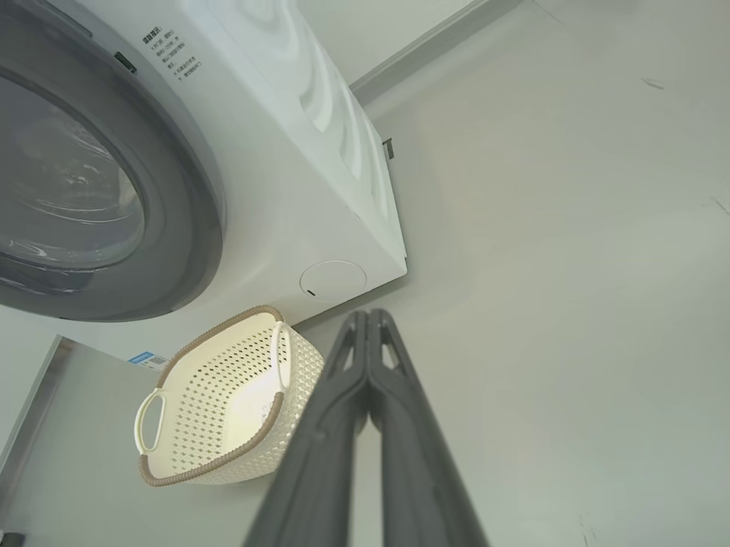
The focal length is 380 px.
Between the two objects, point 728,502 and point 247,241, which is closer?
point 728,502

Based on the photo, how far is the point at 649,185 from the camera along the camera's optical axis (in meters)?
0.485

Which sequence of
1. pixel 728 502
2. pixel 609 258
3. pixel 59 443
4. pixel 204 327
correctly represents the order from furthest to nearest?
1. pixel 59 443
2. pixel 204 327
3. pixel 609 258
4. pixel 728 502

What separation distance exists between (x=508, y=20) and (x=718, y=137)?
61.6cm

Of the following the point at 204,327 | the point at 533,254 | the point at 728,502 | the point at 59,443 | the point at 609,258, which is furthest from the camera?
the point at 59,443

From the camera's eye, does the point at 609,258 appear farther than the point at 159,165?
Yes

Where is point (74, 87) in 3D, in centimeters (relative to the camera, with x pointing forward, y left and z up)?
(31.2, 24.6, 15.7)

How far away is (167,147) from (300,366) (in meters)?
0.311

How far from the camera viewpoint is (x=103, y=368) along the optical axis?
3.689ft

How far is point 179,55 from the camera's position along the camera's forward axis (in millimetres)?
331

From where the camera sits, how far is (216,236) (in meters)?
0.443

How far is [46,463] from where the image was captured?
102.4cm

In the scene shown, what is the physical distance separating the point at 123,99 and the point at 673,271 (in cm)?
57.9

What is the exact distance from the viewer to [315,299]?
24.66 inches

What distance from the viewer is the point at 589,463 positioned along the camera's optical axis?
0.367 meters

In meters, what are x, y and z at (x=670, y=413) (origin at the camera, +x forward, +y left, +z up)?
(0.353, -0.295, -0.136)

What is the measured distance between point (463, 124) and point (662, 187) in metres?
0.397

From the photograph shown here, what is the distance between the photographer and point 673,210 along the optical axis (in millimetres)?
451

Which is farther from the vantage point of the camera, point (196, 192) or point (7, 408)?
point (7, 408)

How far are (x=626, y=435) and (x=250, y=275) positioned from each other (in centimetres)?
49.9

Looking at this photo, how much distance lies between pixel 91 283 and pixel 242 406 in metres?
0.319

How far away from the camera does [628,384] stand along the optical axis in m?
0.384

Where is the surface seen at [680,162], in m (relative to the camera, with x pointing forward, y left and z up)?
(0.478, -0.414, 0.146)
